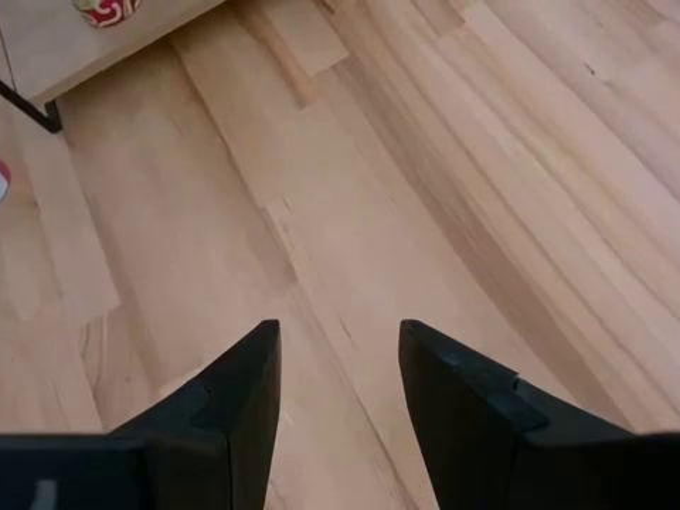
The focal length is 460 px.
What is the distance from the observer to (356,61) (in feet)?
1.34

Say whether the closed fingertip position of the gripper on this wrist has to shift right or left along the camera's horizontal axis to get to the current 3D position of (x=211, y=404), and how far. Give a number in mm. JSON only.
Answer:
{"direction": "left", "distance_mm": 20}

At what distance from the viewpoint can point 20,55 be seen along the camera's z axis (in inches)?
16.25

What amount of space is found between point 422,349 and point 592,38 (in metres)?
0.40

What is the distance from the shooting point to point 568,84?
1.227 ft

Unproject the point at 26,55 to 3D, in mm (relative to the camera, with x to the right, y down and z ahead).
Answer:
(-298, -189, 411)

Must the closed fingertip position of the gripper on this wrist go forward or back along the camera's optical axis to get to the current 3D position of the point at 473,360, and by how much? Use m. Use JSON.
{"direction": "back", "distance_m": 0.025}

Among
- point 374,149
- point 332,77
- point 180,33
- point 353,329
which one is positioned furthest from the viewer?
point 180,33

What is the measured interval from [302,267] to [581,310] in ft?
0.64

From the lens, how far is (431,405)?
88mm

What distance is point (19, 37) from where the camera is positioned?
0.42m

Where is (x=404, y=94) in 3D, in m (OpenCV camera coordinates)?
(0.053, -0.135, 0.392)

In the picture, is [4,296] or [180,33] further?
[180,33]

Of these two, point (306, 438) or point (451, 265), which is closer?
point (306, 438)

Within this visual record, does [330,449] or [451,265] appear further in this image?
[451,265]

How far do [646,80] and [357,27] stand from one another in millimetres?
234

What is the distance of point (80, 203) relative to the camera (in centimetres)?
40.4

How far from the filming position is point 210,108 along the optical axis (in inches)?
16.41

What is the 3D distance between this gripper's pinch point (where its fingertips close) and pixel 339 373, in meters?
0.23

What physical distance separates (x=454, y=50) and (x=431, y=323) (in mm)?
235

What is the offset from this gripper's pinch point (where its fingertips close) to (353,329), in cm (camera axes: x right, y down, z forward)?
(0.8, 3.4, 22.5)

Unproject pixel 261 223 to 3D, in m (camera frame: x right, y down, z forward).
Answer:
(-0.065, -0.026, 0.372)

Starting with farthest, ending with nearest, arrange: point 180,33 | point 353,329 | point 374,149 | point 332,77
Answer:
1. point 180,33
2. point 332,77
3. point 374,149
4. point 353,329

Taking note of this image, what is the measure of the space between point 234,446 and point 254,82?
0.41 meters

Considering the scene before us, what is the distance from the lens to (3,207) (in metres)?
0.41

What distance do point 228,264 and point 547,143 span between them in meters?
0.26

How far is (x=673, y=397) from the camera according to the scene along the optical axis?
296 millimetres
